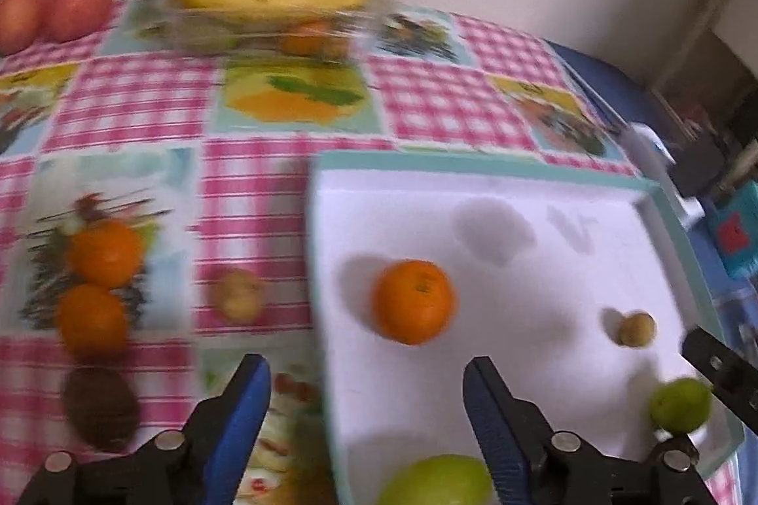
(1) Work out whether the orange or the counter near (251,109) is the more distant one.
Solution: the counter
(2) Measure the width of the orange from the image. Answer in millimetres. Roughly is fine.
Solution: 41 millimeters
